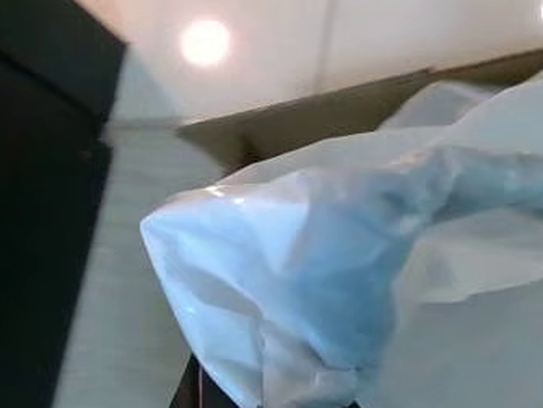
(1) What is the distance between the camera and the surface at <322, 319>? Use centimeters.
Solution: 7.6 cm
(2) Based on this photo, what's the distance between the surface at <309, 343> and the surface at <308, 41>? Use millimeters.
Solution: 959 mm
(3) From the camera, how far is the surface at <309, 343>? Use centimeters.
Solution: 7.6 cm
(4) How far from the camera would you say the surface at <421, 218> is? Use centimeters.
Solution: 7.8 cm
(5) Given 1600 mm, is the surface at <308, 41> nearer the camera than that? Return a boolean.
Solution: true
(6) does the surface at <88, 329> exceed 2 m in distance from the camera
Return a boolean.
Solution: false
